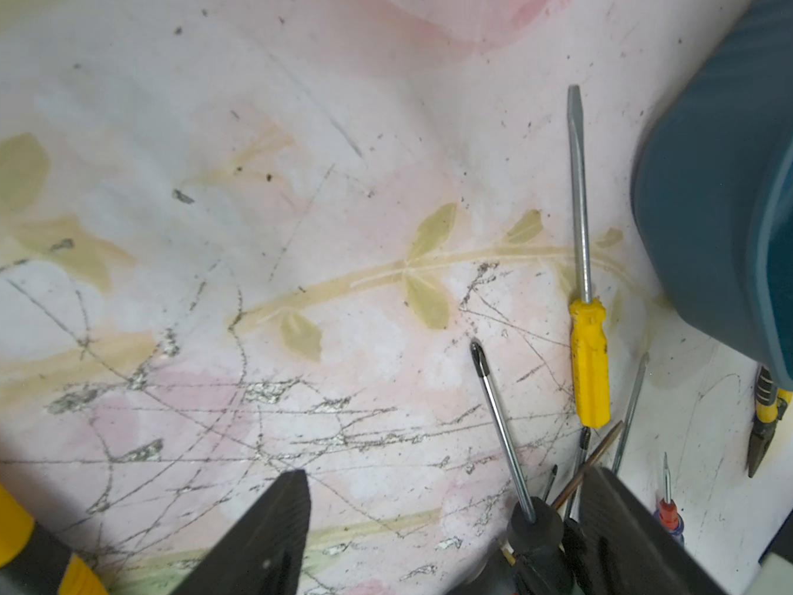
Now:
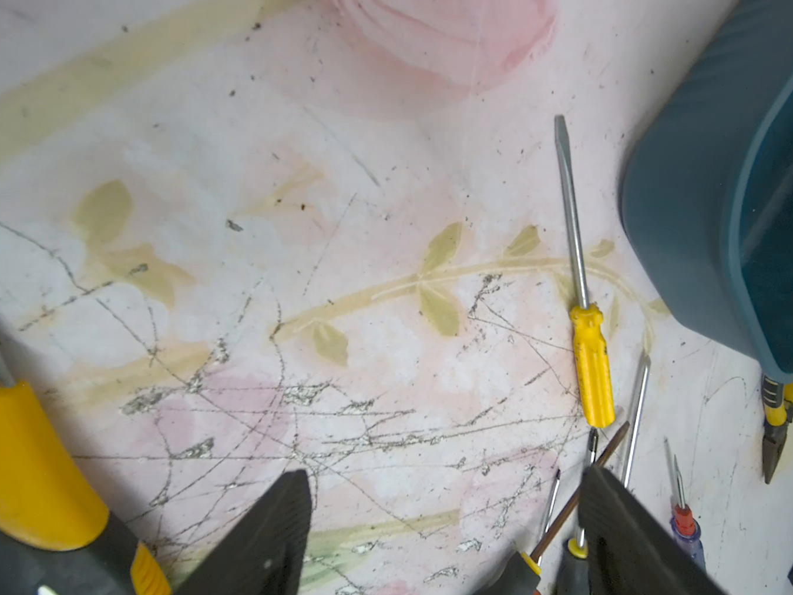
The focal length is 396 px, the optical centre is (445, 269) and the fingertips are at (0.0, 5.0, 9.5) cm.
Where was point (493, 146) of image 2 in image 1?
[497, 116]
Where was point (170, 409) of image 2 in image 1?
[108, 407]
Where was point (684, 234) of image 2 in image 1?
[706, 228]
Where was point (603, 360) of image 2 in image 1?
[602, 358]
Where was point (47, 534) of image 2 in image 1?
out of view
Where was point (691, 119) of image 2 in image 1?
[723, 97]
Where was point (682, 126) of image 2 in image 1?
[712, 106]
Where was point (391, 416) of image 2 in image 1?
[369, 414]
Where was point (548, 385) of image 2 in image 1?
[541, 382]
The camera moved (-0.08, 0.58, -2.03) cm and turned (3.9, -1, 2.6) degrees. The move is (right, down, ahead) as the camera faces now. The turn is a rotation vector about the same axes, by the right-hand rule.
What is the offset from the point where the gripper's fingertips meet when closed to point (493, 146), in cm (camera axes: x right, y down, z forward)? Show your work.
In image 1: (497, 116)
Lens distortion: small
With the camera's turn undone = (497, 116) rotated by (-3.9, 1, -2.6) degrees = (496, 144)
Disparity in x = 496 - 493 = 3 px, too small to triangulate
Depth by eye ≈ 17.4 cm
Right of the camera ≈ 2.1 cm
Down from the camera ≈ -5.1 cm
Offset = (right, down, depth) - fingertips = (2.1, -5.1, 17.4) - (0.0, 5.0, 9.5) = (2.1, -10.1, 7.9) cm
Between the fingers? no
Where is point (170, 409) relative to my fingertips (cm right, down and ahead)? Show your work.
In image 1: (108, 407)
Lens distortion: small
With the camera's turn undone = (108, 407) rotated by (-3.9, 1, -2.6) degrees = (118, 451)
Disparity in x = 118 - 170 = -52 px
Pixels from centre = 118 - 445 = -327 px
Depth = (focal length · move right - pixels from centre · move ahead) / disparity = (396 · (-0.08) - (-327) · (-2.03)) / (-52) = (-31.68 - 663.81) / (-52) = -695.49 / (-52) = 13.4 cm
Right of the camera ≈ -9.3 cm
Down from the camera ≈ 4.5 cm
Offset = (right, down, depth) - fingertips = (-9.3, 4.5, 13.4) - (0.0, 5.0, 9.5) = (-9.3, -0.5, 3.9) cm
Between the fingers? no
